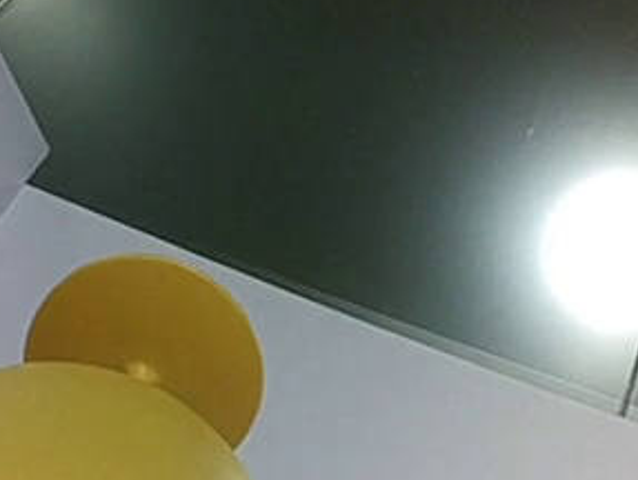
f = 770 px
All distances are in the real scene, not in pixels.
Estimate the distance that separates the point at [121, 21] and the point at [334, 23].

30.6 cm

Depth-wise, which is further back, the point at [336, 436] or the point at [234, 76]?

The point at [234, 76]

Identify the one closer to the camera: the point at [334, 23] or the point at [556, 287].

The point at [556, 287]

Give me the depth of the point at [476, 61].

92.5 cm

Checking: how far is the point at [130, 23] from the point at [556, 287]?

68.2 cm

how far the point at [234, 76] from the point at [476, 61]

30.5 cm

